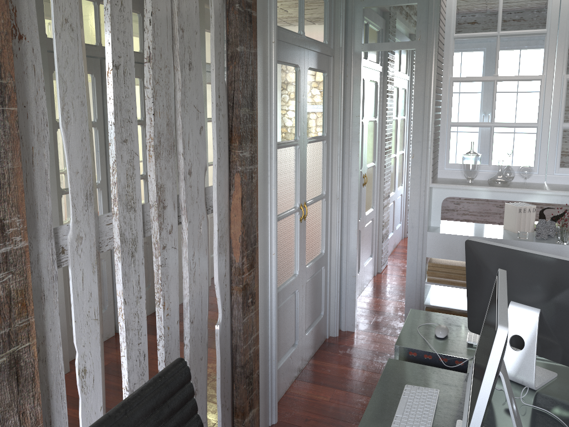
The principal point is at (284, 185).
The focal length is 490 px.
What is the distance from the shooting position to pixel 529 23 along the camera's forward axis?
11.1 feet

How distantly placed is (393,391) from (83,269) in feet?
3.71

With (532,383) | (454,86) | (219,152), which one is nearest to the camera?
(532,383)

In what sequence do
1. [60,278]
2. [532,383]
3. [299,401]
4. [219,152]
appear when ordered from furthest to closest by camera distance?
[60,278], [299,401], [219,152], [532,383]

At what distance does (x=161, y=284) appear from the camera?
71.1 inches

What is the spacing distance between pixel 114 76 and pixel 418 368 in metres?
1.52

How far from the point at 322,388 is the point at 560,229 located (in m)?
1.84

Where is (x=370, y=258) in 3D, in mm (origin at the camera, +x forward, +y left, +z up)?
(4970, -867, -730)

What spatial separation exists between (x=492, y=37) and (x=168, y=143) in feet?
8.90

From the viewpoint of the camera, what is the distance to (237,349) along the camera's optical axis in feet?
7.76

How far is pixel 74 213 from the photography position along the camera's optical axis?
1412mm

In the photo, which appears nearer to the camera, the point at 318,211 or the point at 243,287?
the point at 243,287

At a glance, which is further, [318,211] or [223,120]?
[318,211]

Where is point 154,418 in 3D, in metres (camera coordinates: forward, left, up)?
(1.26, 0.33, -0.59)

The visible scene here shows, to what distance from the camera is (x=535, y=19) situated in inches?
133

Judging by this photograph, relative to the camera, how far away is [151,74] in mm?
1683

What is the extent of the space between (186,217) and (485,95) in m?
2.59

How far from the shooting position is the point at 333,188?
11.8ft

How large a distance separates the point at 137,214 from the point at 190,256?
38 cm

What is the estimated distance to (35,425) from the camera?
1.28 metres

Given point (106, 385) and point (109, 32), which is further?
point (106, 385)

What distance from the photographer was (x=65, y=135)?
1363mm

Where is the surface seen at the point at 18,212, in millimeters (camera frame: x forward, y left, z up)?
(1194, 646, -65)
